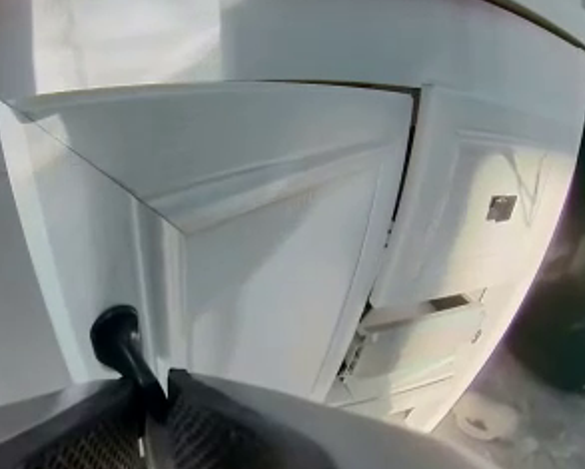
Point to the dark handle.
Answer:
[120, 348]

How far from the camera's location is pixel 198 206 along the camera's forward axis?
20.8 centimetres

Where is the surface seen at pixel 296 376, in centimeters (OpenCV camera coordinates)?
(1.4, 18.1, 39.1)

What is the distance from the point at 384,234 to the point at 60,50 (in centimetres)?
30.8

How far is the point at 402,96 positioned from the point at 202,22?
6.40 inches

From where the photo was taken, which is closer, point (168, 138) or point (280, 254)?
point (168, 138)

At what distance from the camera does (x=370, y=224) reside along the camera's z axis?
302 mm

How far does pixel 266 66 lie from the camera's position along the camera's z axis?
19.4 centimetres

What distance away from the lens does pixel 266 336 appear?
1.084ft

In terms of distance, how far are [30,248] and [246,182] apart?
0.614 feet

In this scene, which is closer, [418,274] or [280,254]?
[280,254]

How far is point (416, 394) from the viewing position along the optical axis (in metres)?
0.553

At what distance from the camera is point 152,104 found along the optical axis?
17.2cm

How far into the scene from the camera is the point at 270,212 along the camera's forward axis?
25.6 cm

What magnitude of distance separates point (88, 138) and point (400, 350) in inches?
18.51

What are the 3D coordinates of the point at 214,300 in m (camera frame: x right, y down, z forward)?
(-0.070, 0.063, 0.279)

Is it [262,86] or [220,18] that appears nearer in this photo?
[220,18]

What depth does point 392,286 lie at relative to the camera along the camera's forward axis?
33.1 cm
